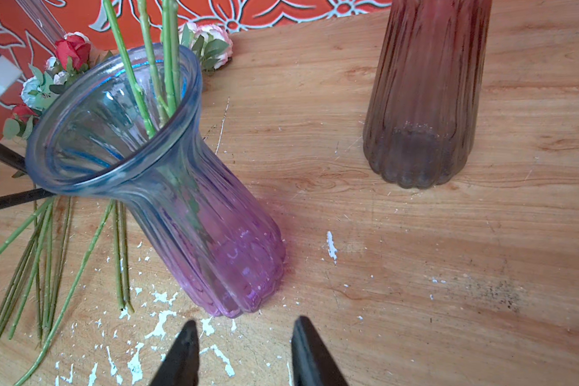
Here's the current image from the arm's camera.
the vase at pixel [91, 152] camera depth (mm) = 184
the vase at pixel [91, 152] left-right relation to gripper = left
